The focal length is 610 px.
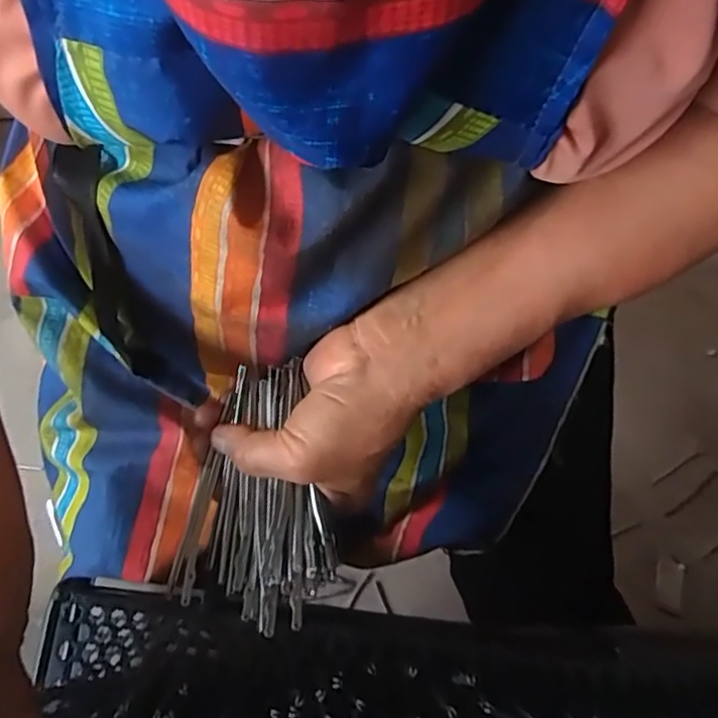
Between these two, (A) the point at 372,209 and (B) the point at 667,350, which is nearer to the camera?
(A) the point at 372,209

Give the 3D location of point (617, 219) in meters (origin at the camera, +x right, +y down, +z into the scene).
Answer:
(0.115, -0.064, 0.287)

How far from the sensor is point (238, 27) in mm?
142

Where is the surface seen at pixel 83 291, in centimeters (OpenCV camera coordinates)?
(-18.3, -4.5, 37.9)

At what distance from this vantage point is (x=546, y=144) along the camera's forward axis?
0.225 meters

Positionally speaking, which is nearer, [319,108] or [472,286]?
[319,108]

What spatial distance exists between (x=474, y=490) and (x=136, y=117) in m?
0.382

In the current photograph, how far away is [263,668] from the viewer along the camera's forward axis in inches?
12.84

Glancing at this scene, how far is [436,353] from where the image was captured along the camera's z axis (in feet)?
0.934

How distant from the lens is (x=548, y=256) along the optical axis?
29.1cm

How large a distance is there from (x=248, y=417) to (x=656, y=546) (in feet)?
2.599

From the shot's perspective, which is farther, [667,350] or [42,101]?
[667,350]

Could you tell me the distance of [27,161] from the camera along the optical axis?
38.2 cm

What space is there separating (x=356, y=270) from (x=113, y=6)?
15.1 centimetres

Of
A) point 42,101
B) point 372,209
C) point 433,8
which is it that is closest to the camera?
point 433,8

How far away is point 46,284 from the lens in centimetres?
37.5

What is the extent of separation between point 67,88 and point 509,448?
0.392 metres

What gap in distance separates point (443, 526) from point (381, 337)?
25.6 cm

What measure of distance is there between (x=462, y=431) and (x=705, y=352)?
0.741 metres

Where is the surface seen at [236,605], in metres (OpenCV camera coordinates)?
(-0.067, 0.131, 0.331)

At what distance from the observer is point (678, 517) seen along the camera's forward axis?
93.0 cm

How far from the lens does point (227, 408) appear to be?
324 mm

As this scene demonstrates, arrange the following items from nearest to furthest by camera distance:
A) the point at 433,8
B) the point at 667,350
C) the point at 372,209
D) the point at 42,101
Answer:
the point at 433,8 → the point at 42,101 → the point at 372,209 → the point at 667,350
